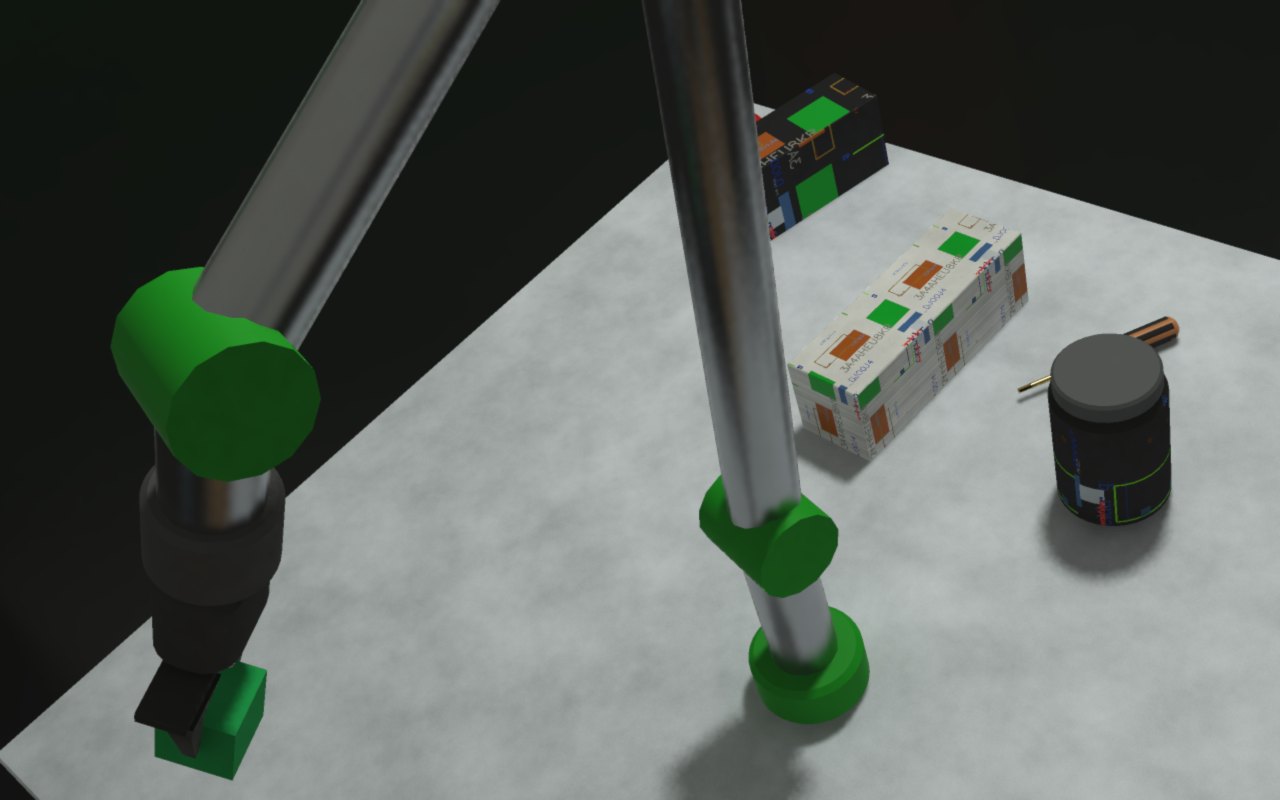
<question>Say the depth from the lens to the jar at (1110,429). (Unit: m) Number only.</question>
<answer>0.97</answer>
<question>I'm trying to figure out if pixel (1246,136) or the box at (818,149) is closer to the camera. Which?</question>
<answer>box at (818,149)</answer>
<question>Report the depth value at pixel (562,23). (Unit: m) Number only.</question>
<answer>2.90</answer>
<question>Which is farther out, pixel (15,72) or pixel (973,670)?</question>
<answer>pixel (15,72)</answer>
